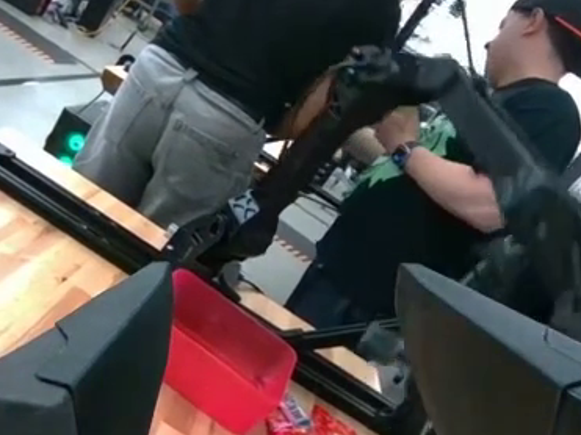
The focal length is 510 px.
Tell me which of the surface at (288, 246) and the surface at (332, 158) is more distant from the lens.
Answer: The surface at (288, 246)
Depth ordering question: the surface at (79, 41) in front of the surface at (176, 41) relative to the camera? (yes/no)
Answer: No
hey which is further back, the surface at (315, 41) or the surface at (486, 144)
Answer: The surface at (315, 41)
